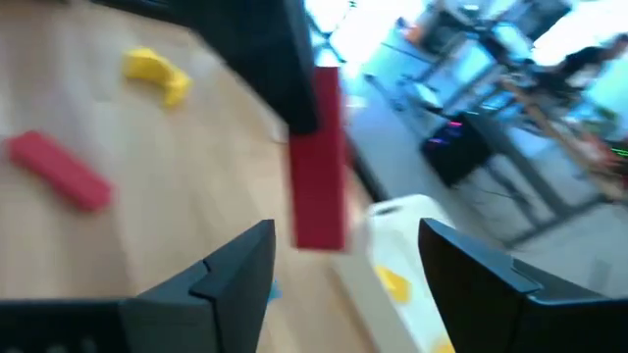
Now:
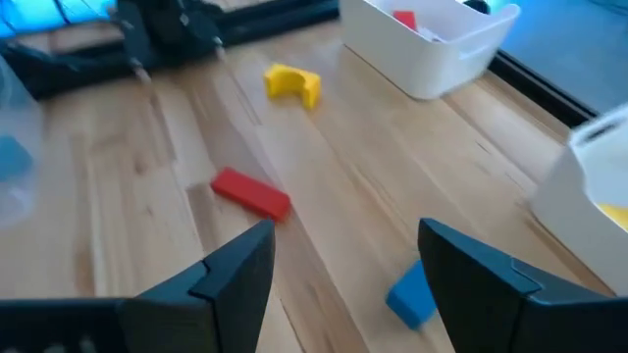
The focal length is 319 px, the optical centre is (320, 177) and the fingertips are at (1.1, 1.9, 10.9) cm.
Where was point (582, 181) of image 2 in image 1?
[370, 244]
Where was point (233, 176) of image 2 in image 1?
[43, 143]
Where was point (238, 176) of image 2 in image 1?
[51, 147]
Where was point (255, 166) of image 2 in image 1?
[77, 140]
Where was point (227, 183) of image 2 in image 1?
[33, 150]
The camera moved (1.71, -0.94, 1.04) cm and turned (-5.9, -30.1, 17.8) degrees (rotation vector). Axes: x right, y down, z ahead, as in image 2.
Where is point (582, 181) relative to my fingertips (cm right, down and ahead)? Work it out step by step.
In image 1: (370, 244)
Lens distortion: small, but the parallax is too slight for a reliable depth
Estimated depth: about 23.1 cm
Right of the camera: about 19.2 cm
Down from the camera: about 0.3 cm
From the fingertips = (right, down, depth) - fingertips = (19.2, 0.3, 23.1) - (1.1, 1.9, 10.9) = (18.1, -1.6, 12.2) cm
Between the fingers? no
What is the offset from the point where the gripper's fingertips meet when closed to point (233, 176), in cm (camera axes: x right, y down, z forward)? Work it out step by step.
In image 1: (43, 143)
Lens distortion: small, but the parallax is too slight for a reliable depth
Estimated depth: about 30.6 cm
Right of the camera = (x - centre x) * depth / focal length = (233 - 320) * 30.6 / 319 = -8.3 cm
Down from the camera = (y - centre y) * depth / focal length = (176 - 177) * 30.6 / 319 = -0.1 cm
From the fingertips = (right, down, depth) - fingertips = (-8.3, -0.1, 30.6) - (1.1, 1.9, 10.9) = (-9.4, -2.0, 19.7) cm
Between the fingers? no
